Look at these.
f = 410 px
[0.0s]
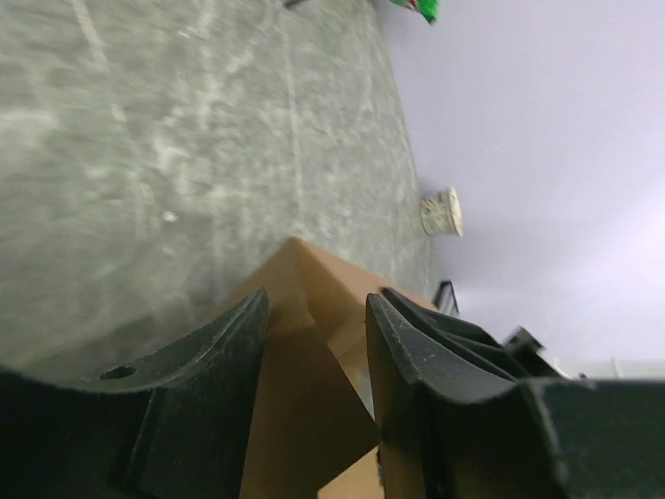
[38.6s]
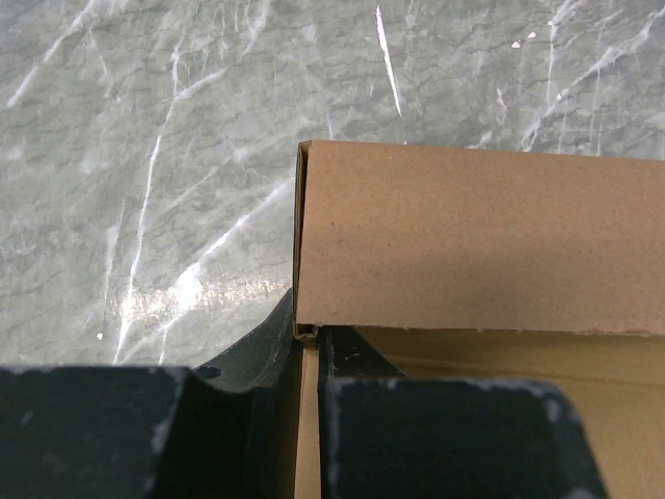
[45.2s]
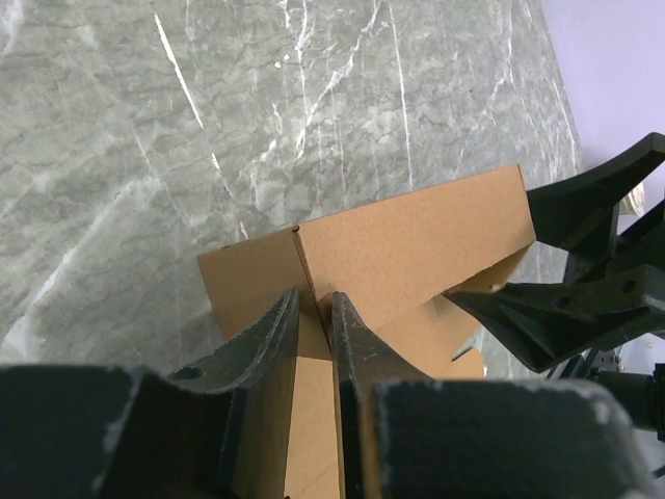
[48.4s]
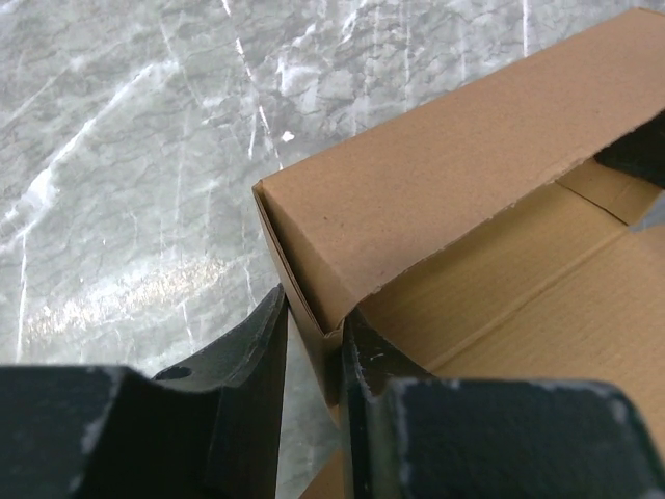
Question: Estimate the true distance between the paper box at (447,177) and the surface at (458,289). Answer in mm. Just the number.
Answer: 96

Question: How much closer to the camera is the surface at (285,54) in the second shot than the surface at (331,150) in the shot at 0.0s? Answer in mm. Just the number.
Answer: 209

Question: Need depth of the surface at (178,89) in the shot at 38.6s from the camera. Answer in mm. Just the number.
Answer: 205

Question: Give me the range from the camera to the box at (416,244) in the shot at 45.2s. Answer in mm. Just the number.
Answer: 180

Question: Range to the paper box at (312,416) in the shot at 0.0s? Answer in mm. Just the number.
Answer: 131

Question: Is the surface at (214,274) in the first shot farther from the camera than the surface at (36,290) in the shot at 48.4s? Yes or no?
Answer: yes

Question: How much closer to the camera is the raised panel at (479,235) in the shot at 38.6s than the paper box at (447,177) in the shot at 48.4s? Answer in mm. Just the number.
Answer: 26

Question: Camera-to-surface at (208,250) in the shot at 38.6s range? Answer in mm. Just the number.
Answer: 192

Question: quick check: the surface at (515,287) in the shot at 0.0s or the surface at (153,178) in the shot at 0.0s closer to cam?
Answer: surface at (153,178) in the shot at 0.0s

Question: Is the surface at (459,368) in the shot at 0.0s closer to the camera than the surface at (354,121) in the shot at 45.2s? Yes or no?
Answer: yes

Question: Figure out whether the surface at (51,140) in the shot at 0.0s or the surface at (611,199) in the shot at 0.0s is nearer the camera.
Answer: surface at (51,140) in the shot at 0.0s

